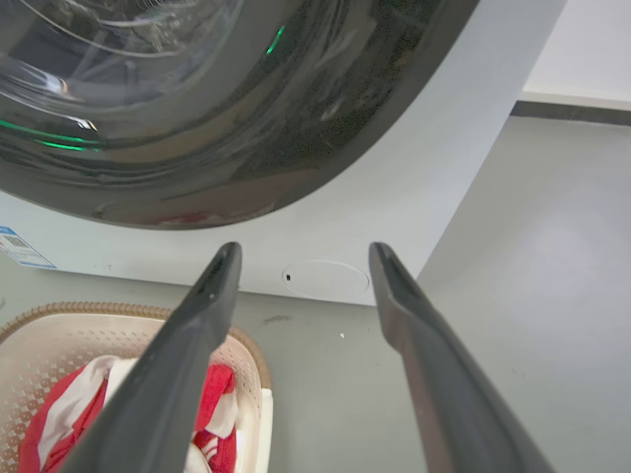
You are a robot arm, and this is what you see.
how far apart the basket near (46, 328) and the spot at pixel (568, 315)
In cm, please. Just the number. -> 70.6
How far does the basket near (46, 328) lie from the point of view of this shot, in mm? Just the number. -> 340
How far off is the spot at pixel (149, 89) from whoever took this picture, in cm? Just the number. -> 23.7
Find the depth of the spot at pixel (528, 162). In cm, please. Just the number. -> 72.5
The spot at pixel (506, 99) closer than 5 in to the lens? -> no
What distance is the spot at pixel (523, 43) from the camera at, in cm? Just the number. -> 18.5
